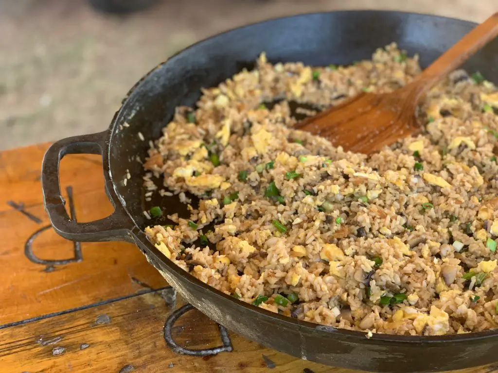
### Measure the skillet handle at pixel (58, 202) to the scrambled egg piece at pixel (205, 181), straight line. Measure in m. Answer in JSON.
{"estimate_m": 0.146}

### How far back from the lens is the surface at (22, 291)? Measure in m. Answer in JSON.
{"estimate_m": 0.620}

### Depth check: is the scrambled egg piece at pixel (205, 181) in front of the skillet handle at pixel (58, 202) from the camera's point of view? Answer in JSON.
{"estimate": false}

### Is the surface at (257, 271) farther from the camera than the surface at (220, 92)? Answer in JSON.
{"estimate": false}

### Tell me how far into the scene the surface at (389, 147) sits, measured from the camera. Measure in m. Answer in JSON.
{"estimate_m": 0.679}

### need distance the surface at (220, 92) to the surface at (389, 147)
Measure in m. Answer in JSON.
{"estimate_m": 0.192}

